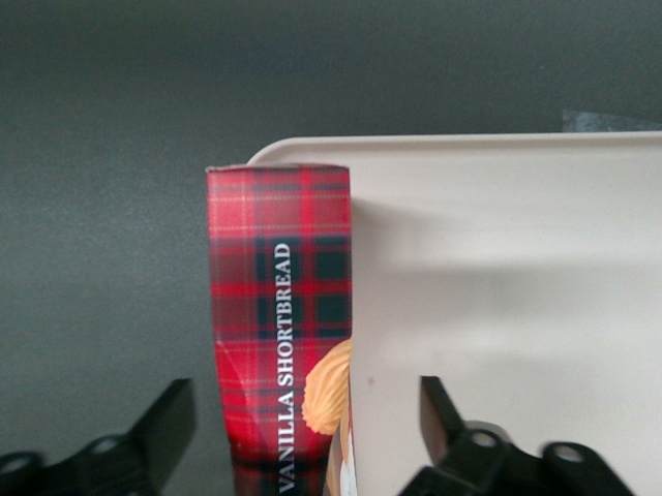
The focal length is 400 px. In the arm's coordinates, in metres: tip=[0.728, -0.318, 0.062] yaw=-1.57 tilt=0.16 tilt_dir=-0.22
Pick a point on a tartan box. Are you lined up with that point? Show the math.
Tartan box: pixel (279, 217)
Spot straight below the gripper: (304, 381)
Gap right in the picture ~ -0.003 m
Gap up in the picture ~ 0.063 m
Picture right, in the arm's axes = (cos(yaw), sin(yaw)) = (cos(-1.57), sin(-1.57)) = (0.001, -1.000)
Picture up, in the arm's axes = (-sin(yaw), cos(yaw)) = (1.000, 0.001)
Move = gap right * picture right + gap up * picture up = -0.003 * (0.001, -1.000) + 0.063 * (1.000, 0.001) = (0.063, 0.003) m
Goal = tip + move = (0.728, -0.318) + (0.063, 0.003) = (0.791, -0.315) m
Distance to move = sqrt(0.063**2 + 0.003**2) = 0.063 m
Lined up (within 0.02 m)? 0.063 >= 0.02, so no
